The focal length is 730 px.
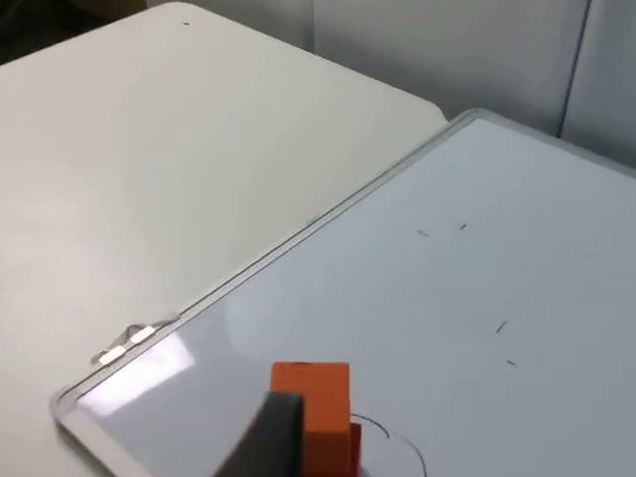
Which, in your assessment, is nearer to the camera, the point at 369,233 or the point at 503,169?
the point at 369,233

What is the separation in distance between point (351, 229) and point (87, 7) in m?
1.622

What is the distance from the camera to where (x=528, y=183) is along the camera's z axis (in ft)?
2.541

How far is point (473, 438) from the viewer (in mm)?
531

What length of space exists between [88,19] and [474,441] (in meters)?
1.888

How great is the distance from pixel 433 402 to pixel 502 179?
315 mm

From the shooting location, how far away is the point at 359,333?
0.609 metres

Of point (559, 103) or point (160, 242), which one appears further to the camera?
point (559, 103)

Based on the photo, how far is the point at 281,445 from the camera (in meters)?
0.095

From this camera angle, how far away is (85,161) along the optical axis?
818 mm

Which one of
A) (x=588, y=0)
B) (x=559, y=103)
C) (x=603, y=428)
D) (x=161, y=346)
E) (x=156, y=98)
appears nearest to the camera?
(x=603, y=428)

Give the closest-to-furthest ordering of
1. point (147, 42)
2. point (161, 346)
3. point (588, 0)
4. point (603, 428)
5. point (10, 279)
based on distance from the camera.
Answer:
point (603, 428) < point (161, 346) < point (10, 279) < point (588, 0) < point (147, 42)

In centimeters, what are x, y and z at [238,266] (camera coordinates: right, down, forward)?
(-7.4, 2.6, 68.2)

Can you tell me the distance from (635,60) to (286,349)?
18.84 inches

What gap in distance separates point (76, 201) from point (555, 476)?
52.5 cm

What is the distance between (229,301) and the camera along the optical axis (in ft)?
2.106

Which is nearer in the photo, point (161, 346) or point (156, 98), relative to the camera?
point (161, 346)

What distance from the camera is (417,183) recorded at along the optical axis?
2.541ft

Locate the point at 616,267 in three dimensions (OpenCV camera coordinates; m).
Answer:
(0.275, 0.027, 0.673)

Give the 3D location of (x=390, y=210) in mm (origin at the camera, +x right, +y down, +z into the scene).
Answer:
(74, -29, 740)

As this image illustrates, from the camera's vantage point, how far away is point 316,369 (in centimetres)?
45.3

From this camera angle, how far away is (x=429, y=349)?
596 mm

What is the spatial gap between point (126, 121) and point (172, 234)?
22.8cm
